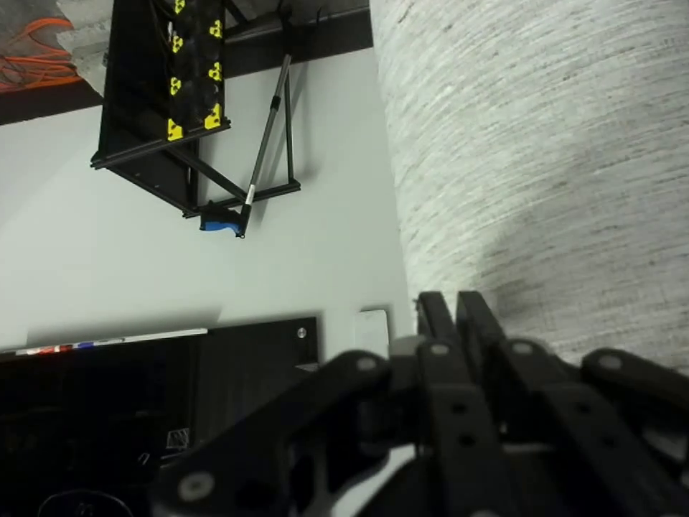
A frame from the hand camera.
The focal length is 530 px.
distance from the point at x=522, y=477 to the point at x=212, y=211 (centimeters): 152.3
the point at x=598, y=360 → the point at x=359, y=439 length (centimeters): 5.8
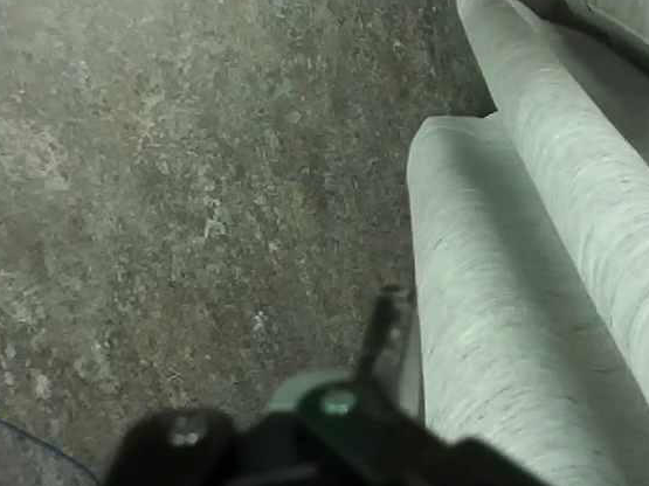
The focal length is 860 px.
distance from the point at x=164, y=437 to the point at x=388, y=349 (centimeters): 3.7
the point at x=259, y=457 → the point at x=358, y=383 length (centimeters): 1.7
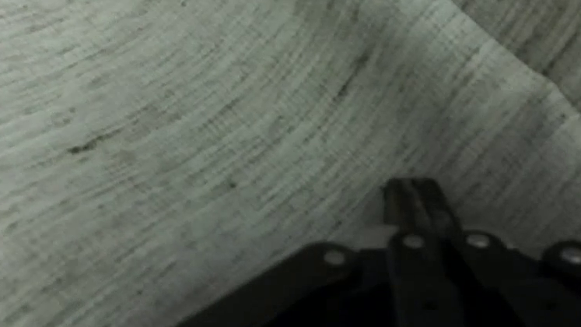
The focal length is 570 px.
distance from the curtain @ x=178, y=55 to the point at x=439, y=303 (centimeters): 11.9
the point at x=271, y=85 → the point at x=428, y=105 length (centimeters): 5.1
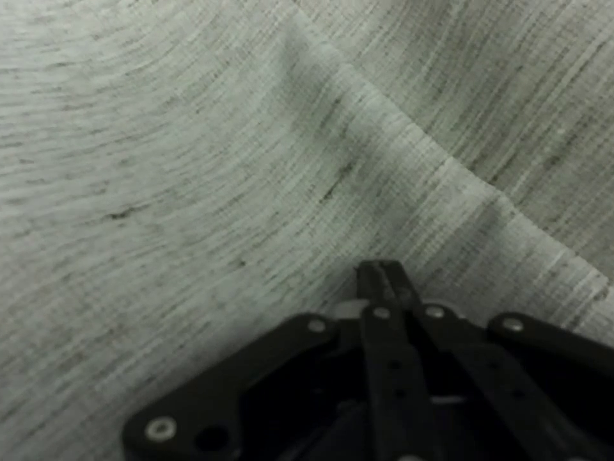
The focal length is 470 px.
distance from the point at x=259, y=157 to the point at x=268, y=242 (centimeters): 3.6
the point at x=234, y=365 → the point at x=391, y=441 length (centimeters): 4.2
